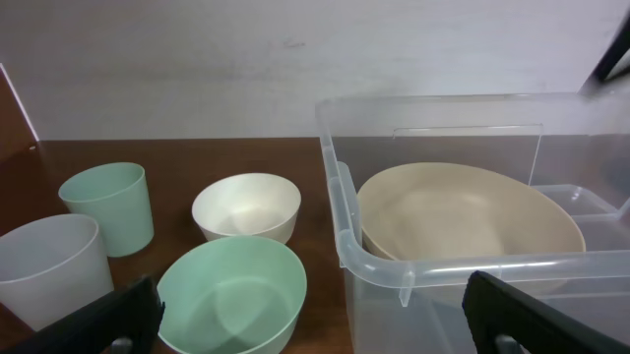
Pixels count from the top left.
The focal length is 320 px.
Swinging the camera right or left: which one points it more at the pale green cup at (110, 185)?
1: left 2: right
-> 1
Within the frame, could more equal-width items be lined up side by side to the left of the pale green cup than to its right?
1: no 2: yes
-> 1
